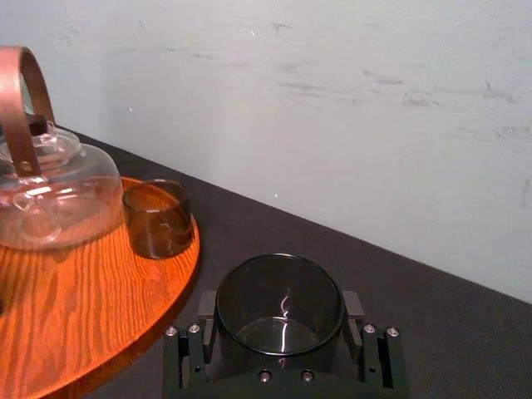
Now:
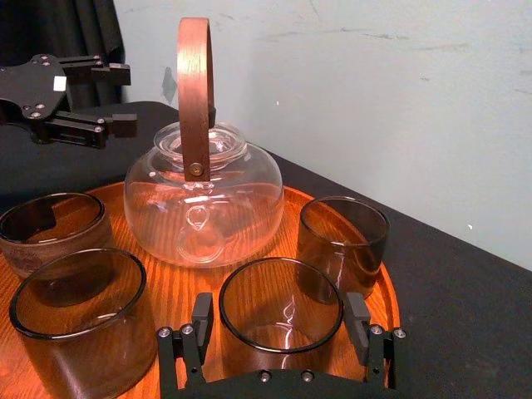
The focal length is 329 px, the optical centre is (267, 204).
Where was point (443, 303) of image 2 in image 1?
[241, 248]
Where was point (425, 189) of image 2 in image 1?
[244, 171]
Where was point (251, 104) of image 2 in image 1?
[108, 111]
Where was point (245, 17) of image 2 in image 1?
[90, 33]
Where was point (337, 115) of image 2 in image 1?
[176, 118]
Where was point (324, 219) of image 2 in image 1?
[150, 198]
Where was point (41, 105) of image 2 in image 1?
out of view
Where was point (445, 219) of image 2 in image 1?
[260, 192]
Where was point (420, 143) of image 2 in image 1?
[234, 136]
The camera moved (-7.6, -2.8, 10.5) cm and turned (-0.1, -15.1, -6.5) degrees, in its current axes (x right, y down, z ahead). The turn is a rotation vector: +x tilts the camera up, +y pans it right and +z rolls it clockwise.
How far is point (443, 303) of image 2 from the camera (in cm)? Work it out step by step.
Same point in image 1: (241, 248)
Lens distortion: small
Corrected for the turn = (241, 248) rotated by (0.1, 15.1, 6.5) degrees = (323, 250)
Parallax in x = 323 - 443 = -120 px
Pixels from centre = 323 - 267 = 56 px
Depth = (focal length * move right - pixels from centre * move ahead) / parallax = (329 * (-7.6) - 56 * 10.5) / (-120) = (-2500.4 - 588) / (-120) = -3088.4 / (-120) = 25.7 cm
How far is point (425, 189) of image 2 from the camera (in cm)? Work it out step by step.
Same point in image 1: (244, 171)
Lens distortion: small
Corrected for the turn = (244, 171) rotated by (0.1, 15.1, 6.5) degrees = (335, 172)
Parallax in x = 335 - 425 = -90 px
Pixels from centre = 335 - 267 = 68 px
Depth = (focal length * move right - pixels from centre * move ahead) / parallax = (329 * (-7.6) - 68 * 10.5) / (-90) = (-2500.4 - 714) / (-90) = -3214.4 / (-90) = 35.7 cm
